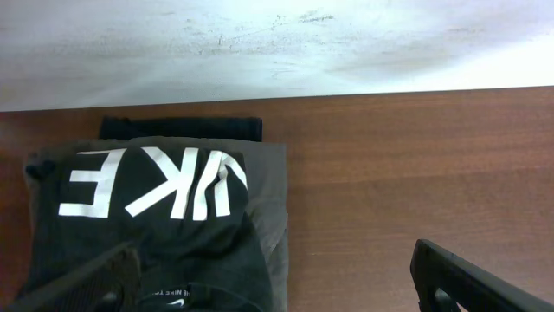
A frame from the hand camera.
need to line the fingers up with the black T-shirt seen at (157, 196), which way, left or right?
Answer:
left
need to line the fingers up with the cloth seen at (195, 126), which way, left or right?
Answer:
left
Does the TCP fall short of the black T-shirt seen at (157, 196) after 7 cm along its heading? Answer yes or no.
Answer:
yes
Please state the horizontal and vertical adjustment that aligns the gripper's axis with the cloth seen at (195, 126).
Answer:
12.7 cm left / 7.7 cm down
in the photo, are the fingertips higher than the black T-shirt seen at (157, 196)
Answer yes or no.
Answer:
no
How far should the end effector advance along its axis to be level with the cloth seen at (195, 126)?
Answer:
about 33.7 cm
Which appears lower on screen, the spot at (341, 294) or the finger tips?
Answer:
the spot at (341, 294)
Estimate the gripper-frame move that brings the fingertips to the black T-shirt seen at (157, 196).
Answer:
12.2 cm left / 8.9 cm down / 16.7 cm forward
